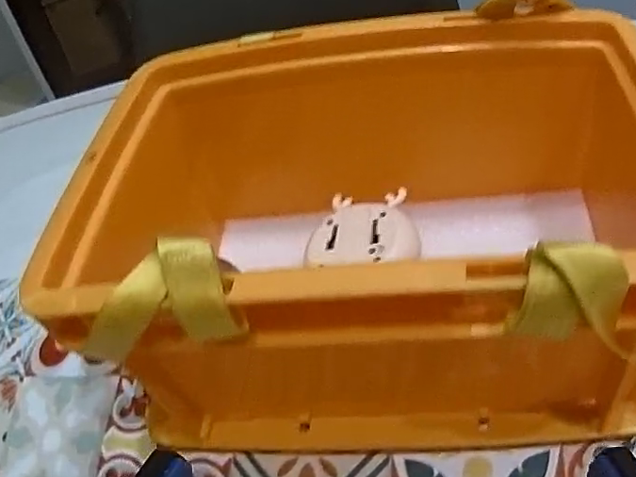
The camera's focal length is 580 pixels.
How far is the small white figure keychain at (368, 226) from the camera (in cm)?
34.3
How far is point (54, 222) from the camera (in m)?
0.238
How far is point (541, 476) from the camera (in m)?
0.287
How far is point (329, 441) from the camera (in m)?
0.298
